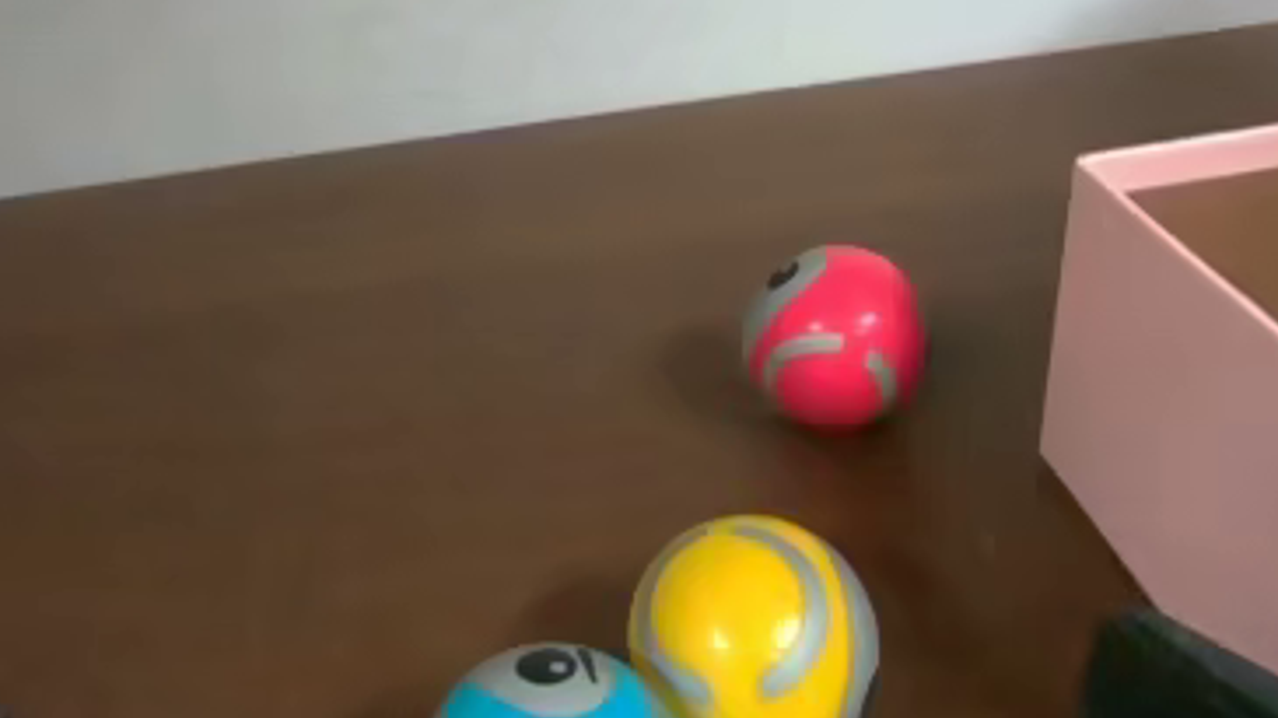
[INFO] the red ball located at 831,334 breadth (cm): 5.5
